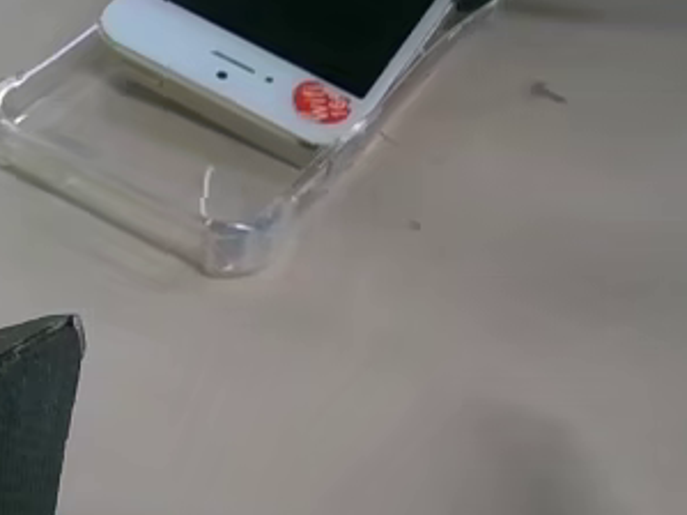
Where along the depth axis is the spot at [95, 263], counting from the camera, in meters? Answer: Approximately 0.141 meters
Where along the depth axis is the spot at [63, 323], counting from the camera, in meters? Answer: Approximately 0.094 meters
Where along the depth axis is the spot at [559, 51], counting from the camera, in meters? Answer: Approximately 0.199 meters
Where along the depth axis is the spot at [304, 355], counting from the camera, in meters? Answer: Approximately 0.135 meters
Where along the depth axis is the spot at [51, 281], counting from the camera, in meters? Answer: Approximately 0.137 meters
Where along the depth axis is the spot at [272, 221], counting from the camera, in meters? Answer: Approximately 0.150 meters
